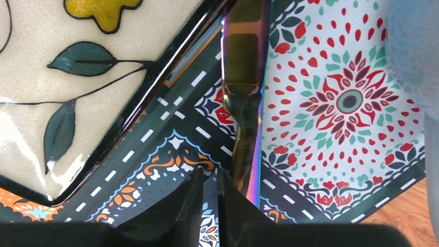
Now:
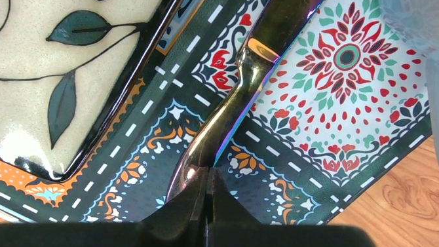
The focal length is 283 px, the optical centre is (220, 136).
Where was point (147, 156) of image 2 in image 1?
[142, 181]
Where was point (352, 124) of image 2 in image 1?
[348, 164]
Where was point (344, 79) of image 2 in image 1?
[345, 122]
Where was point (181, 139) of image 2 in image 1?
[178, 168]
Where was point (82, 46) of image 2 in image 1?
[85, 77]
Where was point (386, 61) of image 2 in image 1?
[387, 107]
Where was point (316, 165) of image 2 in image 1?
[310, 199]
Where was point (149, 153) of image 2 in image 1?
[145, 179]
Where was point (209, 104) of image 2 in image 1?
[209, 137]
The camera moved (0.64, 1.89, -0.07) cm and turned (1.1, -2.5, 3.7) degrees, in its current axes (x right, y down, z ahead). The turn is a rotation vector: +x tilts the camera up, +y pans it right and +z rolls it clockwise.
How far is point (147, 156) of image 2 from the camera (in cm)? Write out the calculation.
Same point in image 1: (142, 181)
Lens distortion: small
With the camera's turn undone = (142, 181) rotated by (-1.1, 2.5, -3.7) degrees = (158, 191)
Parallax in y = 191 − 156 = 35 px
Pixels from centre = 191 − 136 = 55 px
Depth = (focal length × move down − pixels from centre × move ahead) ÷ parallax = (283 × 1.89 − 55 × (-0.07)) ÷ 35 = (534.87 − (-3.85)) ÷ 35 = 538.72 ÷ 35 = 15.4 cm
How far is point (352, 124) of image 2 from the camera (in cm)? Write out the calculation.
Same point in image 1: (348, 164)
Lens distortion: small
With the camera's turn undone = (348, 164) rotated by (-1.1, 2.5, -3.7) degrees = (365, 161)
Parallax in y = 161 − 124 = 37 px
Pixels from centre = 161 − 136 = 25 px
Depth = (focal length × move down − pixels from centre × move ahead) ÷ parallax = (283 × 1.89 − 25 × (-0.07)) ÷ 37 = (534.87 − (-1.75)) ÷ 37 = 536.62 ÷ 37 = 14.5 cm
